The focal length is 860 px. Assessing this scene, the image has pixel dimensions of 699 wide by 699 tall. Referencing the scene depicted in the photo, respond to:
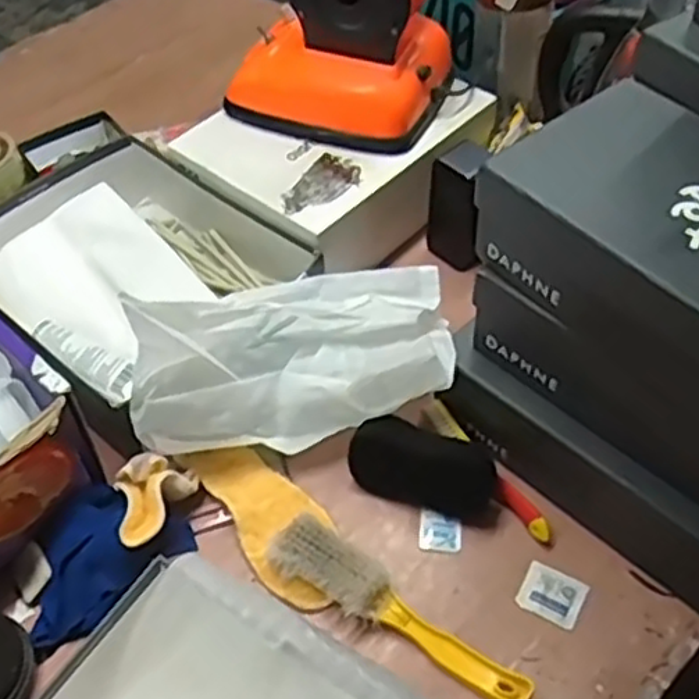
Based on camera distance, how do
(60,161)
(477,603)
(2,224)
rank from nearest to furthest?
1. (477,603)
2. (2,224)
3. (60,161)

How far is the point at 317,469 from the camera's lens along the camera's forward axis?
0.775 m

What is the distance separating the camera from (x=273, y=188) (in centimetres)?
86.4

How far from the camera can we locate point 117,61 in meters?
1.243

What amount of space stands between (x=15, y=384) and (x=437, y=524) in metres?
0.378

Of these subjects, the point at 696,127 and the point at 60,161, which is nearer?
the point at 696,127

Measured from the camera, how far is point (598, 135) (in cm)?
63.2

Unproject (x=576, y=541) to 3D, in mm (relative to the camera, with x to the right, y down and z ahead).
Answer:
(191, 162, 733)

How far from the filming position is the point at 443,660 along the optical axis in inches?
26.36

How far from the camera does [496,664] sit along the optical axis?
0.664m

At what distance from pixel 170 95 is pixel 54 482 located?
2.444 feet

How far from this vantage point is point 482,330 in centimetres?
73.0

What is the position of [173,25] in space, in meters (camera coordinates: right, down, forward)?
(-0.261, -0.478, 1.269)

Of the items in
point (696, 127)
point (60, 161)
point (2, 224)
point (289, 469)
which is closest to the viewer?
point (696, 127)

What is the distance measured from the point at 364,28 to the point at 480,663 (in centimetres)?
58.7

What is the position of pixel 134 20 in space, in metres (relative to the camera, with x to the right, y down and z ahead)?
(-0.310, -0.474, 1.234)

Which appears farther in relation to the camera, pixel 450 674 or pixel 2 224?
pixel 2 224

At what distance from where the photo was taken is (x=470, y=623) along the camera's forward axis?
2.269 ft

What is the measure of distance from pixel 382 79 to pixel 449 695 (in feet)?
1.883

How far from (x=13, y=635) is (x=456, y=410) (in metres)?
0.415

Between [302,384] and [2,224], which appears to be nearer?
[302,384]

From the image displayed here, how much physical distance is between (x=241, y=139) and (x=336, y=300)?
0.245m

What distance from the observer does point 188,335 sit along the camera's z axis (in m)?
0.730
